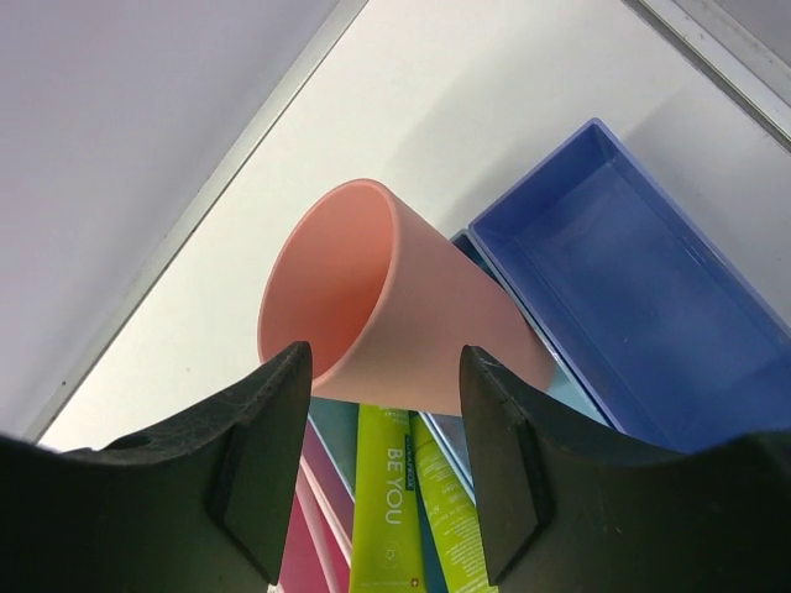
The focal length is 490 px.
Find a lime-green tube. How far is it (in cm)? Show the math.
Location: (386, 534)
Edge pixels: (356, 499), (415, 499)
Size in the image = 415 - 356 = 59 px
True size ≈ 3.4 cm
Distance = focal length · true size / size in the image = 490 · 3.4 / 59 = 28.2 cm
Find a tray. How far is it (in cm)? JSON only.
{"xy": [680, 352], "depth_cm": 25.3}
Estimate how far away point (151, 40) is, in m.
0.325
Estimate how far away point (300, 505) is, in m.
0.347
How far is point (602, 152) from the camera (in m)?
0.249
